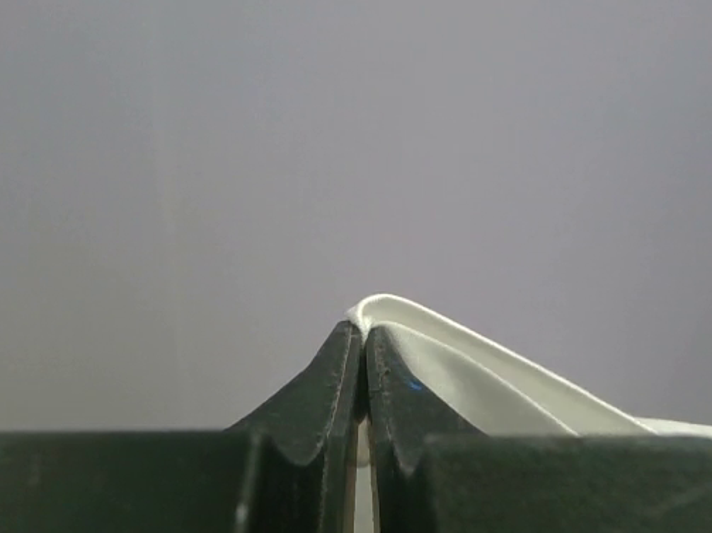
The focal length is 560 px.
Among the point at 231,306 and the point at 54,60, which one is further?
the point at 231,306

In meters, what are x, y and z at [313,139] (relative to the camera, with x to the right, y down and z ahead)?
(-0.036, -0.108, 0.471)

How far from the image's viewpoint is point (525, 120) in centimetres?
49.6

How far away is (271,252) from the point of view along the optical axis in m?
0.519

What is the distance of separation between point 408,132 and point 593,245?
0.813ft

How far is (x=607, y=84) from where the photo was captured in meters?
0.490

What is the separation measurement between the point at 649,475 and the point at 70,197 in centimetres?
50.2

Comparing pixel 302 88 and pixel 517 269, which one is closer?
pixel 302 88

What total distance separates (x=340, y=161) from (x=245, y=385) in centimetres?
26.5

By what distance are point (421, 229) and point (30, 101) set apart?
340 mm

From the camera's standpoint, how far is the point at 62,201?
462mm

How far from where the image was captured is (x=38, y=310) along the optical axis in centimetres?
50.8

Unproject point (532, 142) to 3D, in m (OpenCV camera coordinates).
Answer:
(0.163, -0.115, 0.507)

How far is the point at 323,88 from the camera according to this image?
1.477ft

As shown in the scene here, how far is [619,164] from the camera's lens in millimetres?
536

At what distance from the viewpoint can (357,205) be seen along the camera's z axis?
511mm

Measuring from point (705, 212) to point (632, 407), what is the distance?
0.294 m

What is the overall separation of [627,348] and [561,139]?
1.018ft

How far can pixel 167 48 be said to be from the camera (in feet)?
1.363

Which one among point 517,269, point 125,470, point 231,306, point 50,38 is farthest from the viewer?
point 517,269

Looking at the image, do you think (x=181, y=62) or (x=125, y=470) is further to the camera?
(x=181, y=62)

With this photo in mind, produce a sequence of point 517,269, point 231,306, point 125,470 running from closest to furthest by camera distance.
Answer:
point 125,470 → point 231,306 → point 517,269

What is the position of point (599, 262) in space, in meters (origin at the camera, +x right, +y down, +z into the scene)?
(0.265, -0.005, 0.595)
